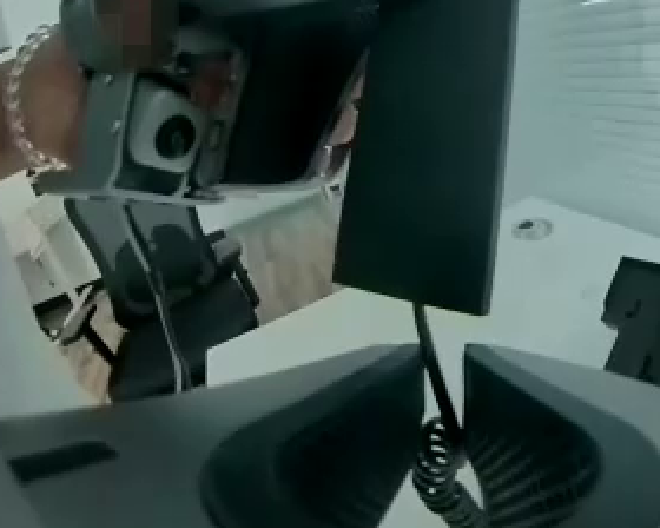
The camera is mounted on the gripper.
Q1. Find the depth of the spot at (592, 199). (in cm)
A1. 47.0

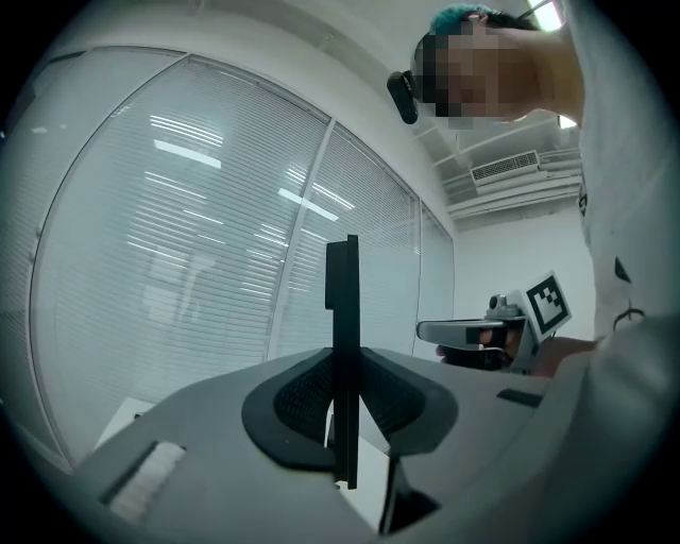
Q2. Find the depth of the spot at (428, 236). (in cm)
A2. 146.8

